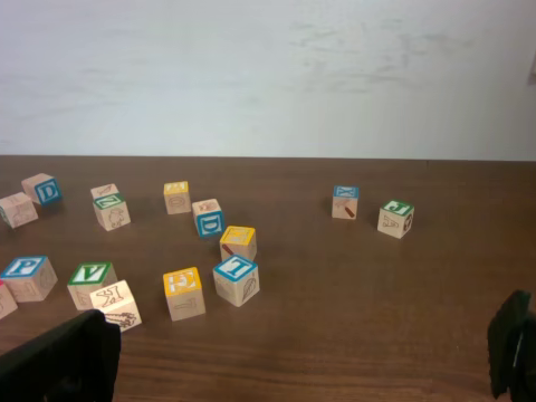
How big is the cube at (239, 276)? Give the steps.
Actual size ~ 4.6 cm
Edges: (218, 294), (255, 263)
Size in pixels = sqrt((255 - 218)**2 + (294 - 263)**2) = 48 px
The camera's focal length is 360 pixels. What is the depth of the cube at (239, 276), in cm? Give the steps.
Distance from the camera = focal length * actual size / size in pixels = 360 * 4.6 / 48 = 34.5 cm
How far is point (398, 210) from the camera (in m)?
0.421
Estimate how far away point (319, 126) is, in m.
0.610
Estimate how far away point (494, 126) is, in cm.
59.3
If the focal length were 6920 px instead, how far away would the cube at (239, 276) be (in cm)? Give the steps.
Distance from the camera = focal length * actual size / size in pixels = 6920 * 4.6 / 48 = 663.2 cm
